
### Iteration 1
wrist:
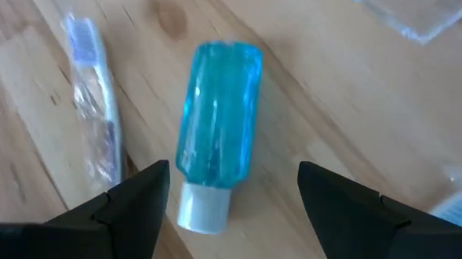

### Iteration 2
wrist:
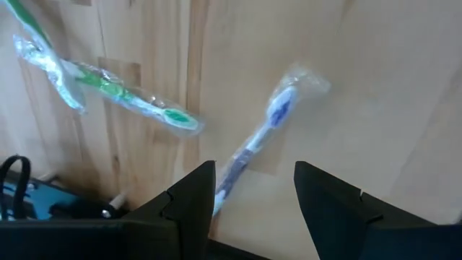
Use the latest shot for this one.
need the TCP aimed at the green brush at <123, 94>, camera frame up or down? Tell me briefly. Shift up.
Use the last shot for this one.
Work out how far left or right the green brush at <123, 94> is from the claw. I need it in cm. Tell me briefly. Just about 11 centimetres to the left.
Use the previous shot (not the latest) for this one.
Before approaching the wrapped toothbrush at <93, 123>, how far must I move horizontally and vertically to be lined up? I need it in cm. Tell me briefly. 8 centimetres to the left and 1 centimetre up should do it.
